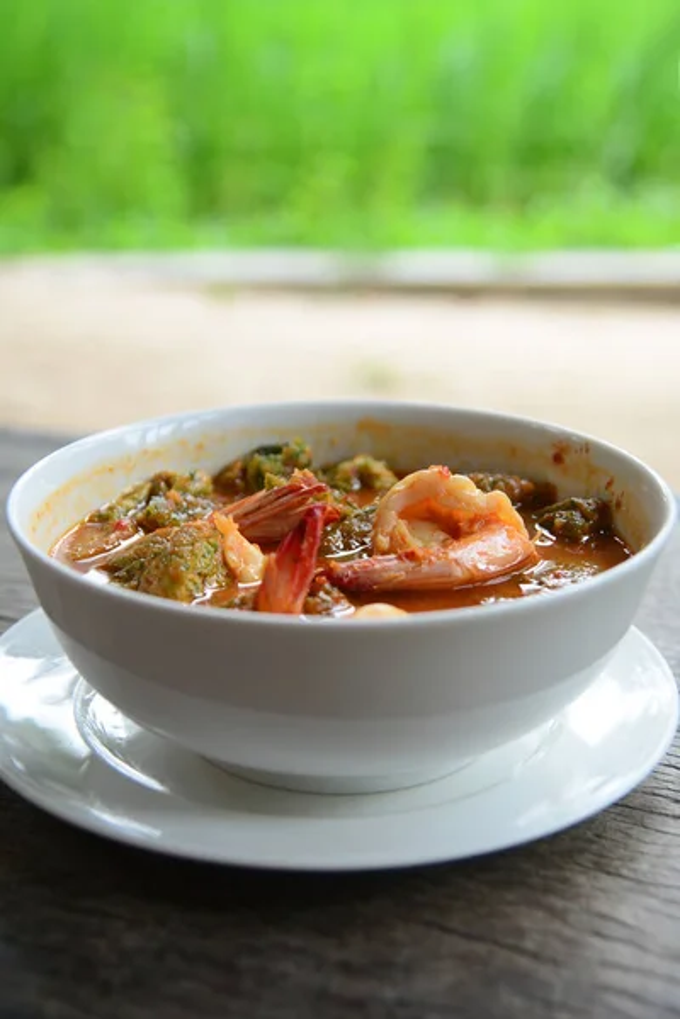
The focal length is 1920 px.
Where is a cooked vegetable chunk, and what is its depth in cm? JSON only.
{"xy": [172, 562], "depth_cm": 44.2}
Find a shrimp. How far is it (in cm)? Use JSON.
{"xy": [439, 537], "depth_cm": 46.4}
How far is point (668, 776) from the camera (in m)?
0.43
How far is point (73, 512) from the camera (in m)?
0.49
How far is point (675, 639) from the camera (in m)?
0.50
